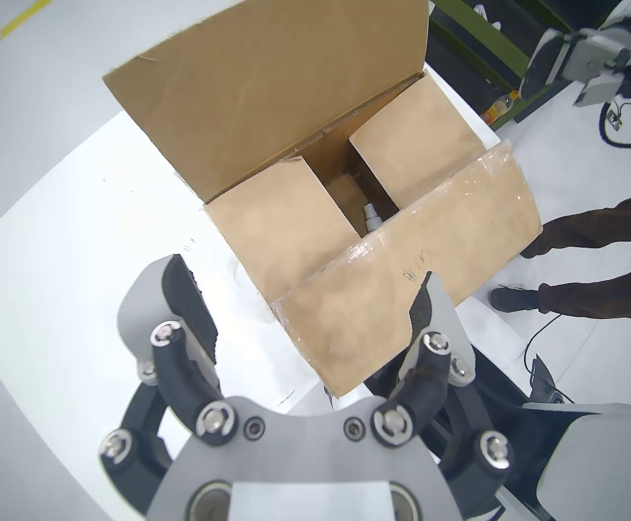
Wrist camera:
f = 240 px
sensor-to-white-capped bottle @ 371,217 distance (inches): 15.0
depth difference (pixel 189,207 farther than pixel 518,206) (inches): 5.5
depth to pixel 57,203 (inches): 14.9
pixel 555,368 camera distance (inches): 39.6
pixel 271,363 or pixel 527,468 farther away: pixel 527,468
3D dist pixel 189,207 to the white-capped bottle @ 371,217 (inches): 12.1
